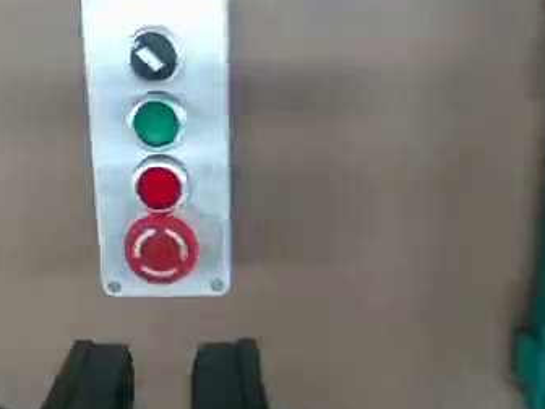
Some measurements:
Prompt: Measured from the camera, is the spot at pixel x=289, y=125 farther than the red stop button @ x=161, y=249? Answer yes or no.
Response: yes

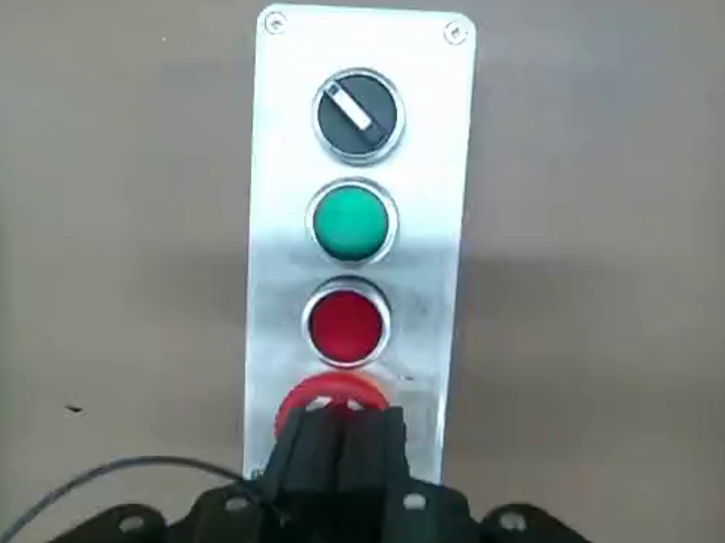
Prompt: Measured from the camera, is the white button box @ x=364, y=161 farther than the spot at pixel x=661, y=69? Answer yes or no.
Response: no

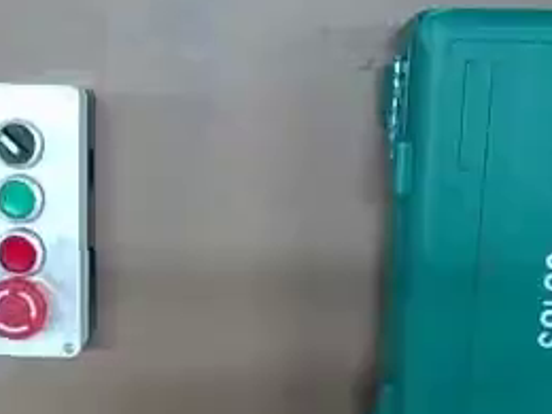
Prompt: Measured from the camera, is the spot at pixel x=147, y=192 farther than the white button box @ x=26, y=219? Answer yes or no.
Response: yes

